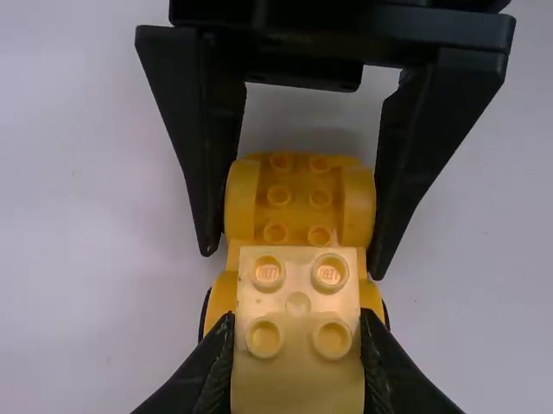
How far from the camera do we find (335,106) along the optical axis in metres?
0.184

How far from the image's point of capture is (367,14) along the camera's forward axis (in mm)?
88

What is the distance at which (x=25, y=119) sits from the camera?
0.178 metres

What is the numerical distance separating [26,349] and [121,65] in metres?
0.155

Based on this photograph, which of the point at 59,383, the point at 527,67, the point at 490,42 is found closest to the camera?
the point at 490,42

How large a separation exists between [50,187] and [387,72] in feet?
0.623

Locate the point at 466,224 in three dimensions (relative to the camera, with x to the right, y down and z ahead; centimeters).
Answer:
(8.3, 0.7, 15.2)

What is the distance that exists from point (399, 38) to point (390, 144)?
0.039 m

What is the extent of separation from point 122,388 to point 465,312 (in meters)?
0.135

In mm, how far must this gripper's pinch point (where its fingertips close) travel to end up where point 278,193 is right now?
48

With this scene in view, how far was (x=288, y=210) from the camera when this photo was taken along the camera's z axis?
122mm

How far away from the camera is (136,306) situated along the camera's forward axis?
13.5 centimetres

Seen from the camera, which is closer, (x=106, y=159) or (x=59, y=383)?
(x=59, y=383)

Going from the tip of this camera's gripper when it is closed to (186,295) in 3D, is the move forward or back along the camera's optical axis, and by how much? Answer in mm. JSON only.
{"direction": "forward", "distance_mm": 42}

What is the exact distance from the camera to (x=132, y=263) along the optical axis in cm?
14.3

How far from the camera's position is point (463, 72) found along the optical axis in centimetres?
8.9

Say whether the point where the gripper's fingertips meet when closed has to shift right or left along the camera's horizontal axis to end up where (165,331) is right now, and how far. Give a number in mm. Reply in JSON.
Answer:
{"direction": "left", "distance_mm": 47}

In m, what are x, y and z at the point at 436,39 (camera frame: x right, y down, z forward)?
(0.040, -0.045, 0.087)

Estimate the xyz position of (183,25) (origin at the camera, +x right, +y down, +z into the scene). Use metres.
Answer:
(-0.028, -0.052, 0.094)

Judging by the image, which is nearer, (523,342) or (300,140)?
(523,342)

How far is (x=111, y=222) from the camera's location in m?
0.151

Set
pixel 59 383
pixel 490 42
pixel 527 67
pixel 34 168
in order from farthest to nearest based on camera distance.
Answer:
1. pixel 527 67
2. pixel 34 168
3. pixel 59 383
4. pixel 490 42

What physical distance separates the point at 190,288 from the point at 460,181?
0.441 feet

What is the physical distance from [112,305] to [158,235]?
0.034 meters

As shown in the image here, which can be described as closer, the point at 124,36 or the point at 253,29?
the point at 253,29

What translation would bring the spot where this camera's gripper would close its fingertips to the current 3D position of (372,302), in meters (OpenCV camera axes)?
(0.027, -0.006, 0.008)

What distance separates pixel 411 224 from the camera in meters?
0.152
